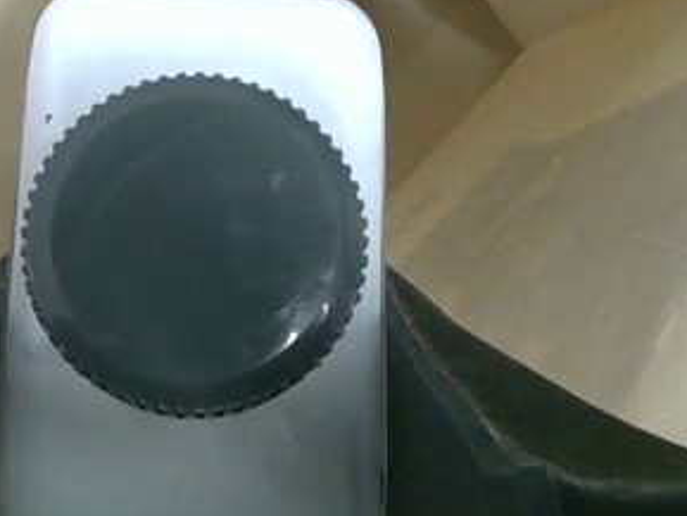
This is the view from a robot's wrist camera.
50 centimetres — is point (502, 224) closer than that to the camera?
Yes.
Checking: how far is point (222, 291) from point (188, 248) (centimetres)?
Around 0.5 centimetres.
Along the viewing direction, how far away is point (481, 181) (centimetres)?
Around 34.8 centimetres.
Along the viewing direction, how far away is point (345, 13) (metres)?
Around 0.116 metres.
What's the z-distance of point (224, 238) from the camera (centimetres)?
Around 9.1 centimetres.
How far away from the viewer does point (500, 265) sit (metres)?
Around 0.285 metres.
